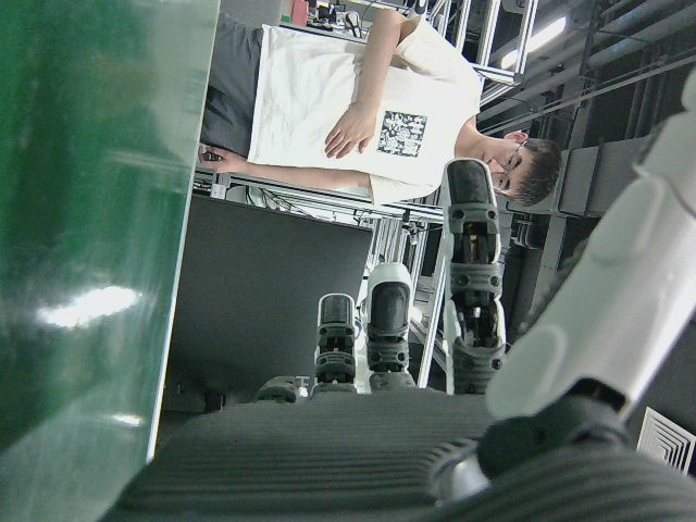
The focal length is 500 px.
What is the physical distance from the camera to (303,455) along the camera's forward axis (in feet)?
0.29

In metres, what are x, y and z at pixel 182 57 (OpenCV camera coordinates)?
(-0.059, -0.073, 0.177)

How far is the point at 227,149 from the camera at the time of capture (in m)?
1.46

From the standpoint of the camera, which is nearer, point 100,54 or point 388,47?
point 100,54

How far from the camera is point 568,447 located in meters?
0.07

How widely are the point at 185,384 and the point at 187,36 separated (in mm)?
554

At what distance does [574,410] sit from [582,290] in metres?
0.02

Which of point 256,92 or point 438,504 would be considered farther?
point 256,92

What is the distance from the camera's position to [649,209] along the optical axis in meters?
0.08

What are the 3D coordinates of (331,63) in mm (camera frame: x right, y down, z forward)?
(-49, -539, 1352)

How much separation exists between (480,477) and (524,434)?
1.1 cm

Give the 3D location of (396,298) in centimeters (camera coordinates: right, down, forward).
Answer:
(2.1, 1.5, 22.2)

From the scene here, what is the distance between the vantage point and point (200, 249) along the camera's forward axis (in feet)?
1.86

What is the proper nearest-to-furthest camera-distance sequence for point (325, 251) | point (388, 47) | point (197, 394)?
point (325, 251), point (197, 394), point (388, 47)

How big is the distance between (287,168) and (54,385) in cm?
139.3

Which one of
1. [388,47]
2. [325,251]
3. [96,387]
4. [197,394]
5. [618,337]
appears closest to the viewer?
[618,337]

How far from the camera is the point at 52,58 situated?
0.09 metres

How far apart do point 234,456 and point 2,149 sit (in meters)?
0.06

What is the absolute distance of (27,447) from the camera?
4.27 inches

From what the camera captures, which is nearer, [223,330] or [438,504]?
[438,504]

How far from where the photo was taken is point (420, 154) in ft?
4.64

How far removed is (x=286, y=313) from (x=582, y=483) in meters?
0.54

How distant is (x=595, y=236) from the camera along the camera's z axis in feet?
0.27
